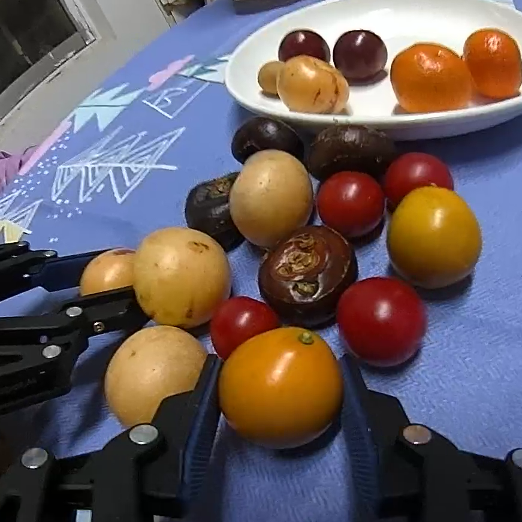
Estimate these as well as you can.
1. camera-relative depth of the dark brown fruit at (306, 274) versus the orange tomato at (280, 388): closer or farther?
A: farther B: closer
A
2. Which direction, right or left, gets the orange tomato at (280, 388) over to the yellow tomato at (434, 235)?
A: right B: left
A
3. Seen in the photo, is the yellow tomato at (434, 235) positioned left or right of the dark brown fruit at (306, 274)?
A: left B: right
B
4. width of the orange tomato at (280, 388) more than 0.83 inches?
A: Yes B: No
A
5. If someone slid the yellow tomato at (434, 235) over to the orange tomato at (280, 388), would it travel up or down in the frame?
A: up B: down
B
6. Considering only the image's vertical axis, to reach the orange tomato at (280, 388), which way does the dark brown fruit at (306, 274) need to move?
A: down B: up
A
